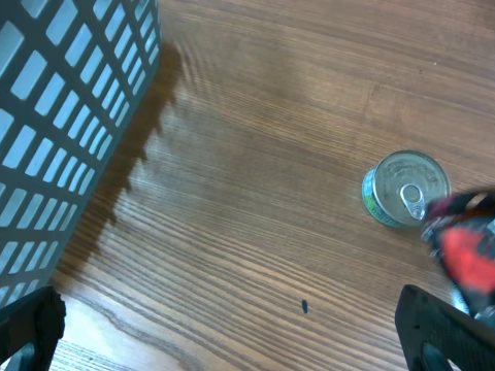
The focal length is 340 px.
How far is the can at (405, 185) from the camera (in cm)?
32.8
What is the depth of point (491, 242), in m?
0.24
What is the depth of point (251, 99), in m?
0.38
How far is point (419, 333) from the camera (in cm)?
8.4
